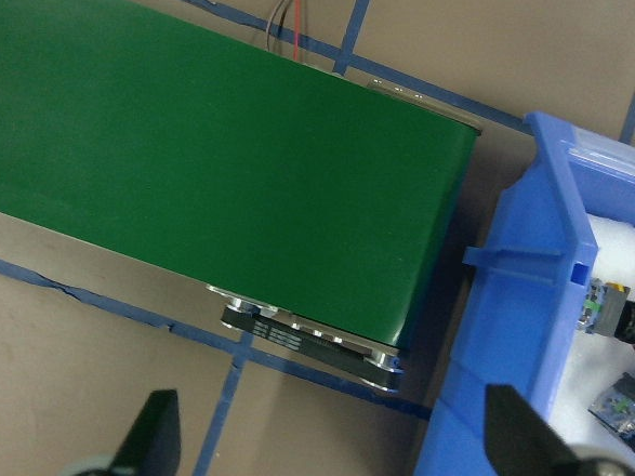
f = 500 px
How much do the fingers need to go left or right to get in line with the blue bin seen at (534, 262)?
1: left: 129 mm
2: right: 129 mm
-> 2
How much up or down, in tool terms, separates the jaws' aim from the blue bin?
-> Up: 17 mm
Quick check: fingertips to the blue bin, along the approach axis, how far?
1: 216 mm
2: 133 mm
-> 2
